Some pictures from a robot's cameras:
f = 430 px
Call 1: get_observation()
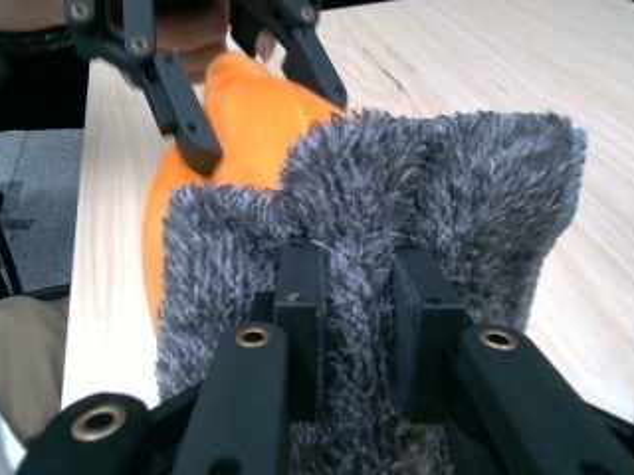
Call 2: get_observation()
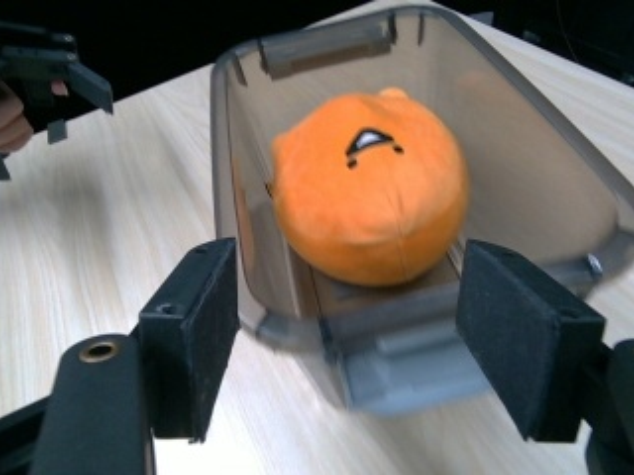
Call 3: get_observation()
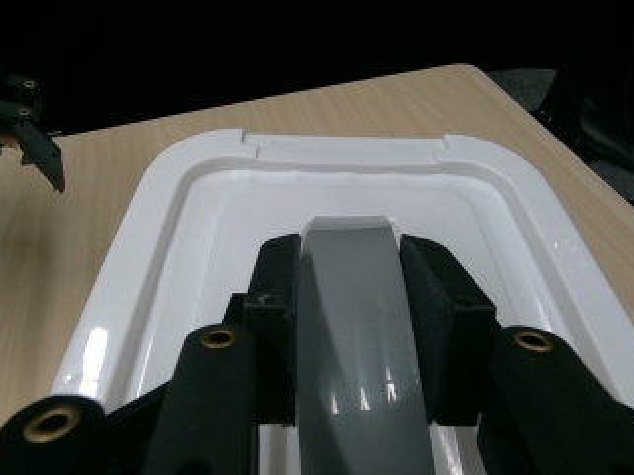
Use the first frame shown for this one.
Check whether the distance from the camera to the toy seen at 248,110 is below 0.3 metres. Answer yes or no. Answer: Yes.
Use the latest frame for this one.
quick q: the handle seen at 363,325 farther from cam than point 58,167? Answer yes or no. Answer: No.
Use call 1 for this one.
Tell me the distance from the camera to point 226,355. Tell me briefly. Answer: The z-distance from the camera to point 226,355 is 0.064 metres.
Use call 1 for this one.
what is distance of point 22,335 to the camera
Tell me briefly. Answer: The z-distance from the camera to point 22,335 is 0.293 metres.
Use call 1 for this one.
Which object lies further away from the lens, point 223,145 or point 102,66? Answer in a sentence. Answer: Between point 223,145 and point 102,66, the greater distance from the camera belongs to point 102,66.
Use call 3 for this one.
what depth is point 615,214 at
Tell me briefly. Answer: Along the camera's viewing axis, point 615,214 is 0.382 metres out.
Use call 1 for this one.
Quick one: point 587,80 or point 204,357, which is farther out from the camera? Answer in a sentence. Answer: Between point 204,357 and point 587,80, the one lying at greater depth is point 587,80.
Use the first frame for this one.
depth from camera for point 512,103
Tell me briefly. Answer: The distance between the lens and point 512,103 is 0.355 metres.
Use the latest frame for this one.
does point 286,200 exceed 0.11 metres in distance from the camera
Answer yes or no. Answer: Yes.
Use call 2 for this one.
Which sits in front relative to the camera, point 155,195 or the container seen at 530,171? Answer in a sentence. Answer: Weighing point 155,195 against the container seen at 530,171 for camera distance, the nearer is the container seen at 530,171.
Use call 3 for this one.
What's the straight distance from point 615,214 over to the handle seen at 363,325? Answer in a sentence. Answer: The straight-line distance between point 615,214 and the handle seen at 363,325 is 0.396 metres.
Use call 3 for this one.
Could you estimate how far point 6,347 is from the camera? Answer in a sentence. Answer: As far as I can tell, point 6,347 is 0.294 metres from the camera.
